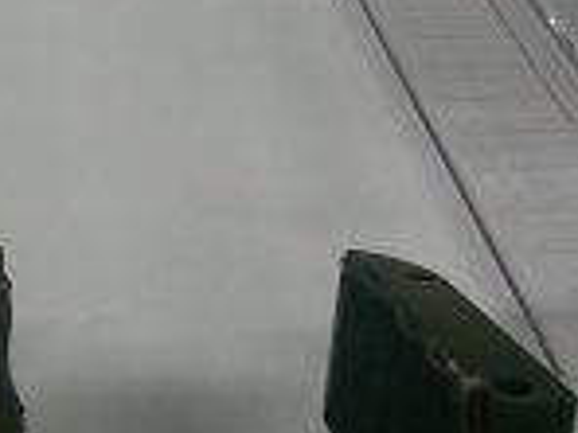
Give the depth of point (357,154) relative to the camera. Answer: 196 millimeters
Estimate depth: point (158,52). Answer: 203 millimeters
Tell me the distance from the viewpoint to point (83,212). Answer: 165 millimeters
I want the one farther from the camera, point (494,150) or point (228,181). Answer: point (494,150)
Can you tell how far point (123,76) is from the camera? Answer: 195 millimeters
What distance is point (287,52) from the camera at? Answer: 215 millimeters
Kindly provide the distance between point (83,212) and point (357,154). Answer: 64 millimeters
